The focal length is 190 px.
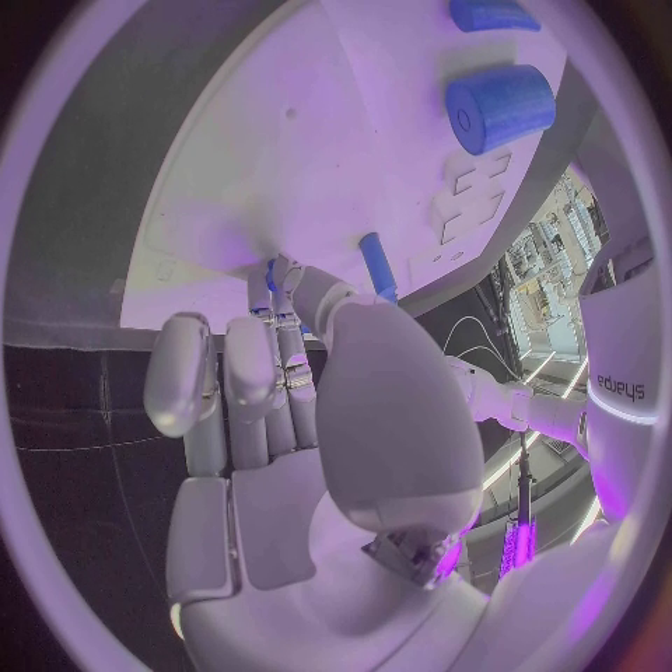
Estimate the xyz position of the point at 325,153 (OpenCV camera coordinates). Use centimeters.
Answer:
(-0.2, -7.5, 8.1)

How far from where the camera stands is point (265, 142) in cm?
6.6

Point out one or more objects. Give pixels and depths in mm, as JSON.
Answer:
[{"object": "blue peg", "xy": [380, 268], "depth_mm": 130}, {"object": "board", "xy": [238, 168], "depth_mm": 71}]

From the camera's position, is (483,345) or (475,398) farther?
(483,345)

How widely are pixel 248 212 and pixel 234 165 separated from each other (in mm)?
27

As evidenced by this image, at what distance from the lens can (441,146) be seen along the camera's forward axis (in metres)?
0.087

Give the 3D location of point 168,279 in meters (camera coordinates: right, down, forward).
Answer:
(-0.116, -0.032, 0.105)

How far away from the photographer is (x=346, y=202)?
0.375ft

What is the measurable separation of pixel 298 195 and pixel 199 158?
0.187 ft

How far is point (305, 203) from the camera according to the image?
4.14 inches

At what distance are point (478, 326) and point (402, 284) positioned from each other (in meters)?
0.602

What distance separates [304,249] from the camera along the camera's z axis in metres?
0.142

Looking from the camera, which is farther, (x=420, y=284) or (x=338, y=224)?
(x=420, y=284)

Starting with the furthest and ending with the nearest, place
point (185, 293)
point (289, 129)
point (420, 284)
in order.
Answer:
point (420, 284)
point (185, 293)
point (289, 129)

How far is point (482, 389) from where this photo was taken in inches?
14.45

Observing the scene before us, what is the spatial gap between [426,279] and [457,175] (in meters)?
0.226

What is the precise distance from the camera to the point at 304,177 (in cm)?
8.9

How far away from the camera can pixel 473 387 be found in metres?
0.365
